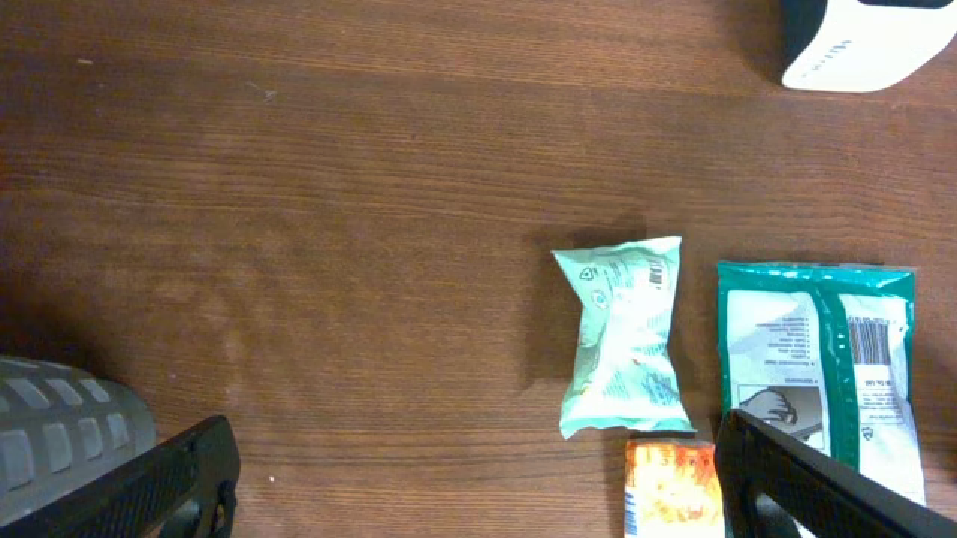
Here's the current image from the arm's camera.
To place a cup beside the packet at 622,277 on the side away from the barcode strip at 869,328, should it go right or left of the packet at 622,277 in the image?
Answer:
Left.
With the camera held level facing south, which way from centre lies the barcode strip, west or east?
Answer:
West.
